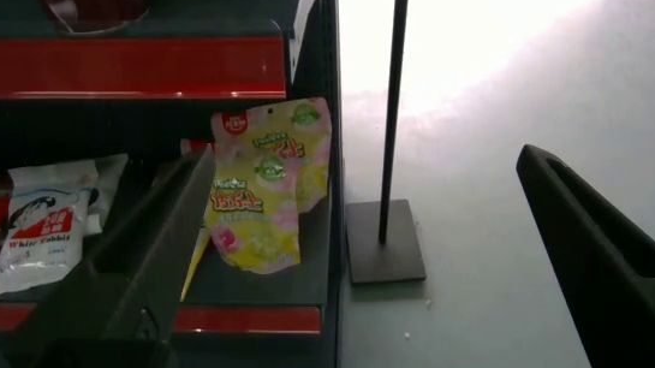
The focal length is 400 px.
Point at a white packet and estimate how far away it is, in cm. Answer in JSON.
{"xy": [40, 255], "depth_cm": 60.9}
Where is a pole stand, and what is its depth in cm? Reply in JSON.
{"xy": [385, 262], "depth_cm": 117.2}
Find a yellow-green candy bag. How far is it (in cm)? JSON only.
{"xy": [251, 219], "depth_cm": 54.5}
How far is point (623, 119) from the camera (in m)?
1.667
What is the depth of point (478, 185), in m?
1.416
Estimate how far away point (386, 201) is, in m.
1.085
